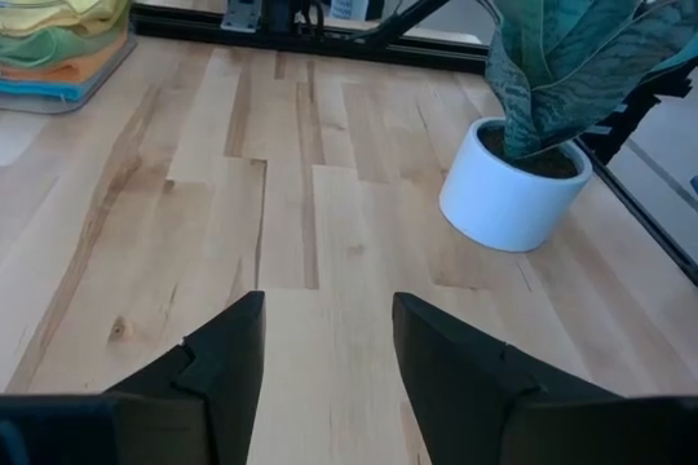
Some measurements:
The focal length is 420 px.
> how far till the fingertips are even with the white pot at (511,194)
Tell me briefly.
Estimated 221 mm.
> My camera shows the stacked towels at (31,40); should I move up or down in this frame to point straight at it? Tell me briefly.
Head up to aim at the stacked towels at (31,40).
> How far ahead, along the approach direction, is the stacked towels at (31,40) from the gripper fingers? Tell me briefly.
That'd be 331 mm.
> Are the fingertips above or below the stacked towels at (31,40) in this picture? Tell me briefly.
In the picture, the fingertips are below the stacked towels at (31,40).
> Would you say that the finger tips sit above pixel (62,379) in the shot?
Yes.
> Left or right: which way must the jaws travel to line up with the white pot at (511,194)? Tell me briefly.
Right, as far as I can tell.
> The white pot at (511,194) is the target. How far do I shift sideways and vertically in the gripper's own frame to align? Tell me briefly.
Shift 161 mm right and 25 mm down.
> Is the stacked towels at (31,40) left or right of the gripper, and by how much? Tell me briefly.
Should be 256 mm left.
